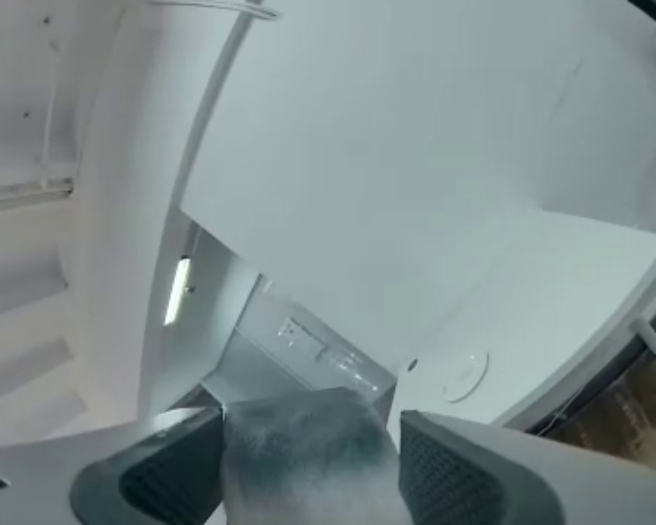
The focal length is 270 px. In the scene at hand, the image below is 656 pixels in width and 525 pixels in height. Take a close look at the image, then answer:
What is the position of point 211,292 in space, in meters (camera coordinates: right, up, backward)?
(-1.847, -0.457, -4.048)

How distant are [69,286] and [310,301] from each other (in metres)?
2.970

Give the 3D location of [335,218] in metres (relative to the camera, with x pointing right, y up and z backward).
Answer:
(0.030, 0.180, -1.103)

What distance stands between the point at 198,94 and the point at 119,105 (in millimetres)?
763

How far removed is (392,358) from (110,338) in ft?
8.521

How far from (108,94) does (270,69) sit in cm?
128.1

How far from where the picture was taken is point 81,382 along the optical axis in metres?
3.128

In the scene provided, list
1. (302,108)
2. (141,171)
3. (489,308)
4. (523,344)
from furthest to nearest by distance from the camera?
1. (141,171)
2. (302,108)
3. (489,308)
4. (523,344)

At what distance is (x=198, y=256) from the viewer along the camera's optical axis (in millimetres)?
3549

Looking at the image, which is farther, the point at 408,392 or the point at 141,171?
the point at 141,171

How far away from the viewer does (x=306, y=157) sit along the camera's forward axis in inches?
42.45

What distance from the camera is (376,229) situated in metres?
1.053

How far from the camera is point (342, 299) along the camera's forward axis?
1182 mm

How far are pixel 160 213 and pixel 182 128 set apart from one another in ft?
1.629

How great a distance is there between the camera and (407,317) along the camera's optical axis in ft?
3.584

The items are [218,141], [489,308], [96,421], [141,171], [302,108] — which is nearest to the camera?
[489,308]

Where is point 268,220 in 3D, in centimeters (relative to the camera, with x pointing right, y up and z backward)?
(-26.9, 19.5, -121.5)

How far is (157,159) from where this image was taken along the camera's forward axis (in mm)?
1320

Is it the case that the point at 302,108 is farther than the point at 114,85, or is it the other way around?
the point at 114,85

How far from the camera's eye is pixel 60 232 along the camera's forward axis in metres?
2.018

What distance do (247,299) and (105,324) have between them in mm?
2190

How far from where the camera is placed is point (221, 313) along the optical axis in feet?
14.164
